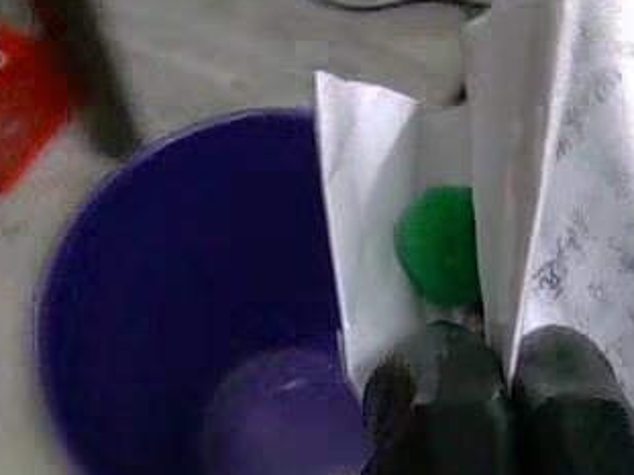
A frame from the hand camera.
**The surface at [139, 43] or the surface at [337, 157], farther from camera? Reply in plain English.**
From the camera's viewpoint, the farther of the surface at [139, 43] and the surface at [337, 157] is the surface at [139, 43].

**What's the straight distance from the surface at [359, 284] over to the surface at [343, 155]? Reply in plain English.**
Straight-line distance, the surface at [359, 284] to the surface at [343, 155]: 0.7 inches.

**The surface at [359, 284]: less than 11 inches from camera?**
yes

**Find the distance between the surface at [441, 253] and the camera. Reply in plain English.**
The surface at [441, 253] appears at a camera distance of 4.6 inches.

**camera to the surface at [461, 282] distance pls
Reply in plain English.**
The image puts the surface at [461, 282] at a depth of 4.5 inches.

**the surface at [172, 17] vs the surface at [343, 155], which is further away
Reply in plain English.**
Checking the surface at [172, 17] against the surface at [343, 155], the farther from the camera turns out to be the surface at [172, 17].

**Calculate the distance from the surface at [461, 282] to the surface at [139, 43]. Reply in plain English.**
The segment joining the surface at [461, 282] and the surface at [139, 43] has a length of 34.4 inches.

